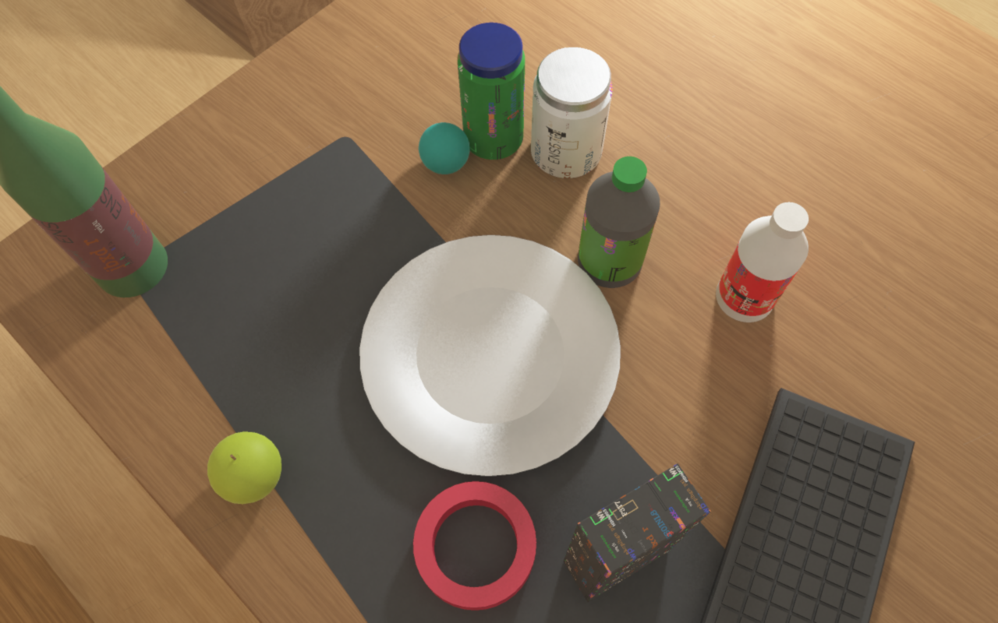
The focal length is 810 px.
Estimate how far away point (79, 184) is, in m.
0.704
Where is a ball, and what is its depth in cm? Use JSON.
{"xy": [444, 148], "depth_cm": 87.3}
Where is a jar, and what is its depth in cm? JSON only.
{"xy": [492, 89], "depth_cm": 81.5}
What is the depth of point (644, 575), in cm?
72.9
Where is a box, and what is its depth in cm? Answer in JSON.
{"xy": [633, 531], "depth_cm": 57.4}
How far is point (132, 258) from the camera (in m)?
0.811
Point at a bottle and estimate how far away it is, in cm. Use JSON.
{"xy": [764, 263], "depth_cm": 73.8}
